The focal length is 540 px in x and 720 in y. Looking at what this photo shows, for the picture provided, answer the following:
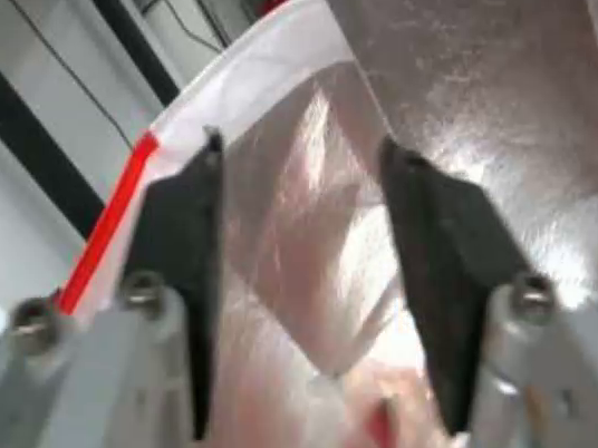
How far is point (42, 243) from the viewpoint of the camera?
2.865 feet

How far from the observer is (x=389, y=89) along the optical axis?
0.798ft

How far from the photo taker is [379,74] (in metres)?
0.238

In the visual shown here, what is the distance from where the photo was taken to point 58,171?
80.5 cm

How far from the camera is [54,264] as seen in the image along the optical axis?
2.897 ft

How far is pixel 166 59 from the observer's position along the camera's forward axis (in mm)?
1674

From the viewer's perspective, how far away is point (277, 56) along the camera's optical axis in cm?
22.5

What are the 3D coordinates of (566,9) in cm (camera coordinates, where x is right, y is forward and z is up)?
(11.5, 24.1, 7.0)

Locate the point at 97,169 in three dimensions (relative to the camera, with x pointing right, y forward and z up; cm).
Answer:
(-41.1, 107.2, 8.3)

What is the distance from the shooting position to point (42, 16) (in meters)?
1.112

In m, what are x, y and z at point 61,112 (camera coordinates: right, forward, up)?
(-0.472, 1.035, 0.167)

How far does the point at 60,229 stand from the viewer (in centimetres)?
92.1
